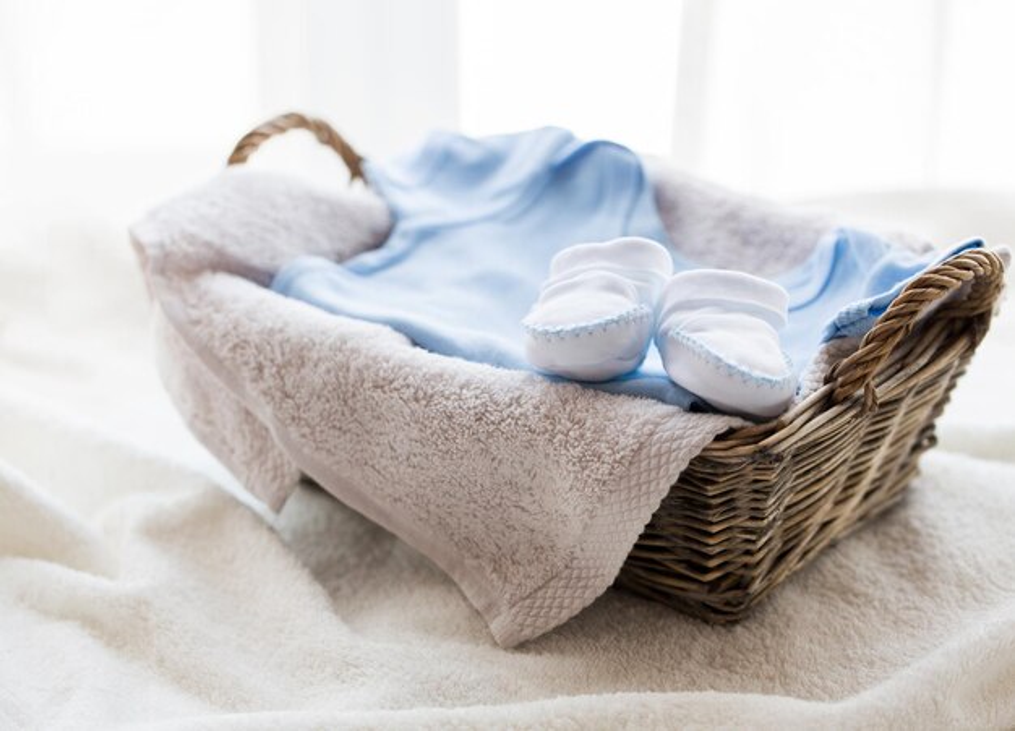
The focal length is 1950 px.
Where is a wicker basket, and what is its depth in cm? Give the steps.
Location: (793, 451)
Endpoints: (229, 159), (929, 438)
Size in pixels = √((929 − 229)² + (438 − 159)²) = 754 px
True size ≈ 40.6 cm
Depth = focal length × true size / size in pixels = 1950 × 40.6 / 754 = 105.0 cm
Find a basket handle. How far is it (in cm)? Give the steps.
Location: (913, 312)
Endpoints: (832, 389), (997, 256)
Size in pixels = √((997 − 832)² + (389 − 256)²) = 212 px
True size ≈ 10.9 cm
Depth = focal length × true size / size in pixels = 1950 × 10.9 / 212 = 100.3 cm
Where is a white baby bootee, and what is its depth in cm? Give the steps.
Location: (727, 341)
Endpoints: (680, 273), (777, 414)
Size in pixels = √((777 − 680)² + (414 − 273)²) = 171 px
True size ≈ 8.7 cm
Depth = focal length × true size / size in pixels = 1950 × 8.7 / 171 = 99.2 cm
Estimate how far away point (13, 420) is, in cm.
126.7
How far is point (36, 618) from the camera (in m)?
1.07
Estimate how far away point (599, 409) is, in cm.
100.0
